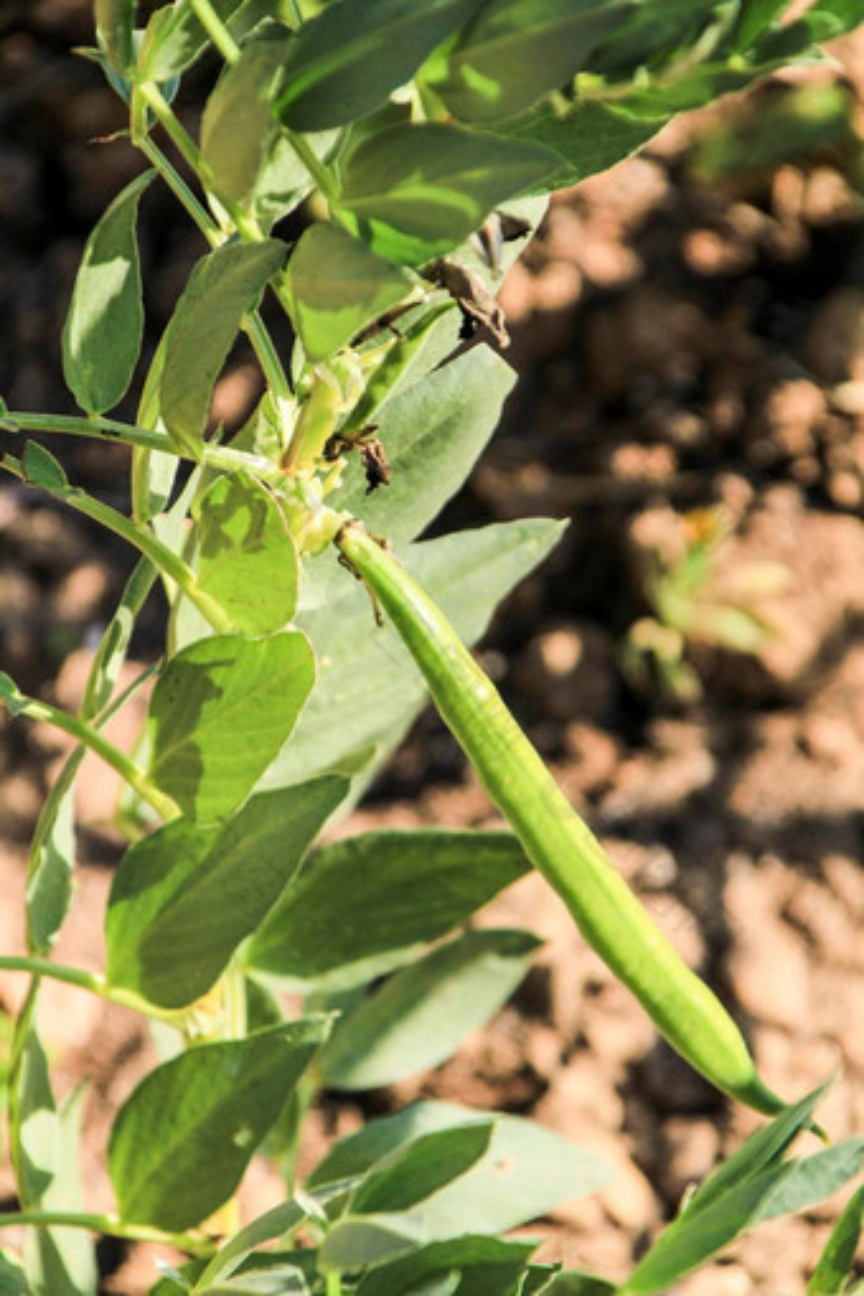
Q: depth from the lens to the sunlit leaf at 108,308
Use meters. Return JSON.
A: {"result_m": 0.433}
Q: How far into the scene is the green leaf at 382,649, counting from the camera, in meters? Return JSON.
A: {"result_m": 0.491}
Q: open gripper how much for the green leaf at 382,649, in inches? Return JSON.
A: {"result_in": 1.3}
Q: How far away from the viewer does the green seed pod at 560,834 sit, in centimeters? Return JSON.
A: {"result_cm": 41.2}
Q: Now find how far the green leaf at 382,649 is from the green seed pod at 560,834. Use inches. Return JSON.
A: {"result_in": 3.6}
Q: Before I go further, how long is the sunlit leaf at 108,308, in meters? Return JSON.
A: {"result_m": 0.042}
